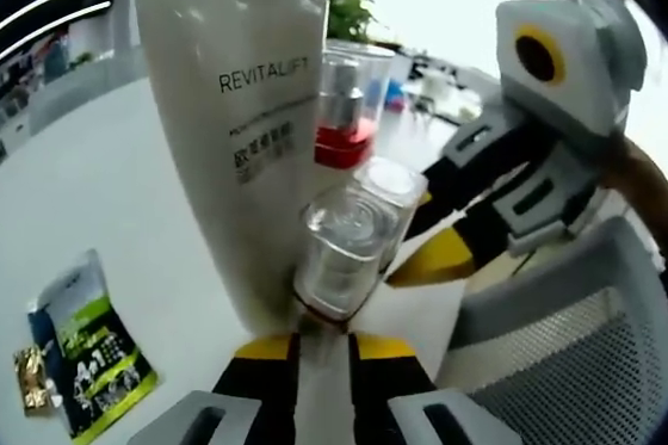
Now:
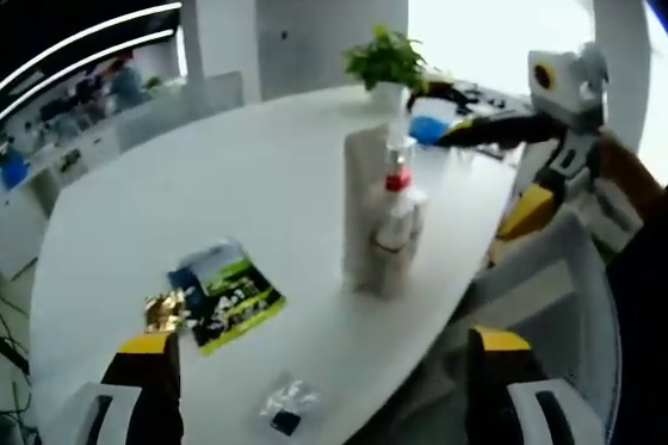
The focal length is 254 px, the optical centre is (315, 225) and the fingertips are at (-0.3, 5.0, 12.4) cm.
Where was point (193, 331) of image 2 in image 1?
[65, 410]
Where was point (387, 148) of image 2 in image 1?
[324, 55]
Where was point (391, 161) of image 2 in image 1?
[336, 92]
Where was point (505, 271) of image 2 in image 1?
[520, 297]
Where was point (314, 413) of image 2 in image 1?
out of view
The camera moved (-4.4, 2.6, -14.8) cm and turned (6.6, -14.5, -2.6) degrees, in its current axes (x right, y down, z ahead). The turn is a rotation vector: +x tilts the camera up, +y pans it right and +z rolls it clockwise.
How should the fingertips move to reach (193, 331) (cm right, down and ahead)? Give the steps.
Same point in image 1: (65, 410)
Lens distortion: too large to triangulate
Depth ≈ 25.2 cm
Right of the camera ≈ -14.2 cm
Down from the camera ≈ 12.2 cm
Offset = (right, down, depth) - fingertips = (-14.2, 12.2, 25.2) - (-0.3, 5.0, 12.4) = (-13.9, 7.2, 12.8) cm
Between the fingers? no
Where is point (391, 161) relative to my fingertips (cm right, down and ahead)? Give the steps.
Same point in image 1: (336, 92)
Lens distortion: large, but it mostly cancels out here
Without the rotation = (336, 92) rotated by (-6.6, 14.5, 2.6) degrees = (406, 124)
Shift in y = 124 - 161 = -37 px
Pixels from centre = 124 - 225 = -101 px
Depth = (focal length · move down - pixels from centre · move ahead) / shift = (254 · 2.6 - (-101) · (-14.8)) / (-37) = (660.4 - 1494.8) / (-37) = -834.4 / (-37) = 22.6 cm
Right of the camera ≈ 7.2 cm
Down from the camera ≈ -6.1 cm
Offset = (right, down, depth) - fingertips = (7.2, -6.1, 22.6) - (-0.3, 5.0, 12.4) = (7.5, -11.1, 10.2) cm
Between the fingers? no
